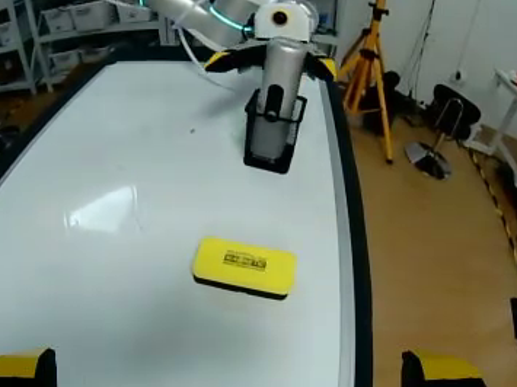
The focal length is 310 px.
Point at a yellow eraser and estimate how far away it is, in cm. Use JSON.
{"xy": [229, 265], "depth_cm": 33.0}
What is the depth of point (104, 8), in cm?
163.4
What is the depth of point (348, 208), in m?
0.419
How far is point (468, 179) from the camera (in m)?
1.686
